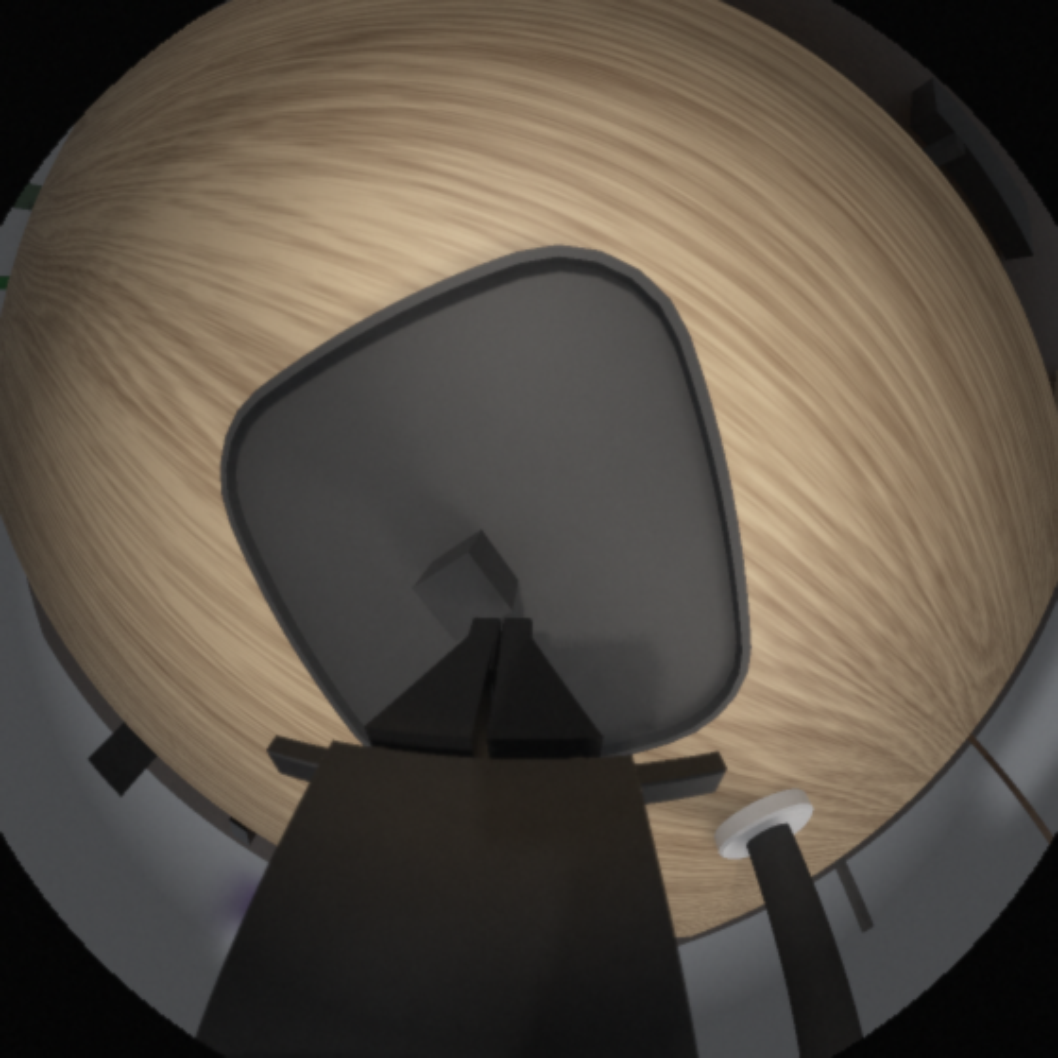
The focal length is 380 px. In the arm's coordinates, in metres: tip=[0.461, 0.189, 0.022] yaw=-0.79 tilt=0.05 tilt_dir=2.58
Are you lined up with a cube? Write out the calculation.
Cube: at (467, 586)
Spot straight below the gripper: (508, 611)
Gap right in the image ≈ -0.014 m
Gap up in the image ≈ 0.010 m
Image right, in the arm's axes = (cos(yaw), sin(yaw)) = (cos(-0.79), sin(-0.79)) = (0.704, -0.710)
Image up, in the arm's axes = (-sin(yaw), cos(yaw)) = (0.710, 0.704)
Move = gap right · image right + gap up · image up = -0.014 · (0.704, -0.710) + 0.010 · (0.710, 0.704) = (-0.003, 0.017) m
Goal = tip + move = (0.461, 0.189) + (-0.003, 0.017) = (0.458, 0.206) m
Distance to move = √((-0.003)² + 0.017²) = 0.017 m
Lined up (within 0.02 m)? 0.017 < 0.02, so yes
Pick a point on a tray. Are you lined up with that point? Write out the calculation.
Tray: at (524, 454)
Spot straight below the gripper: (508, 611)
Gap right in the image ≈ 0.005 m
Gap up in the image ≈ 0.052 m
Image right, in the arm's axes = (cos(yaw), sin(yaw)) = (cos(-0.79), sin(-0.79)) = (0.704, -0.710)
Image up, in the arm's axes = (-sin(yaw), cos(yaw)) = (0.710, 0.704)
Move = gap right · image right + gap up · image up = 0.005 · (0.704, -0.710) + 0.052 · (0.710, 0.704) = (0.040, 0.033) m
Goal = tip + move = (0.461, 0.189) + (0.040, 0.033) = (0.501, 0.222) m
Distance to move = √(0.040² + 0.033²) = 0.052 m
Lined up (within 0.02 m)? 0.052 ≥ 0.02, so no
